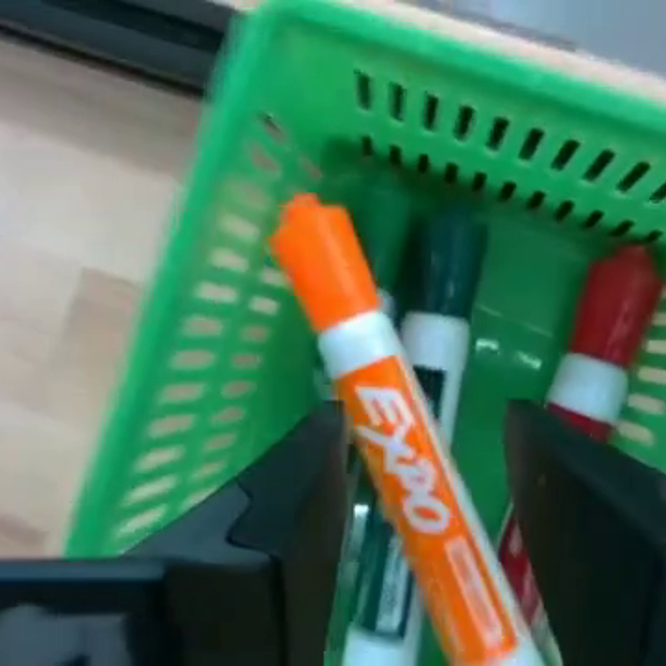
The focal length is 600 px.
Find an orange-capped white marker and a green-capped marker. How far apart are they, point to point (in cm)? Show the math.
Orange-capped white marker: pixel (393, 444), depth ≈ 12.1 cm
Green-capped marker: pixel (439, 298), depth ≈ 14.1 cm
Offset in the image plane ≈ 3.2 cm
Depth offset = 14.1 − 12.1 = 2.0 cm
Distance = √(offset in the image plane² + depth offset²) = √(3.2² + 2.0²) = 3.8 cm
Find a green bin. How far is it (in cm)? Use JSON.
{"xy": [531, 76], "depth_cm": 10.2}
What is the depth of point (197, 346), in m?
0.12
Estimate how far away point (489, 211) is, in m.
0.15
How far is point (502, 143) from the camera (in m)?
0.12
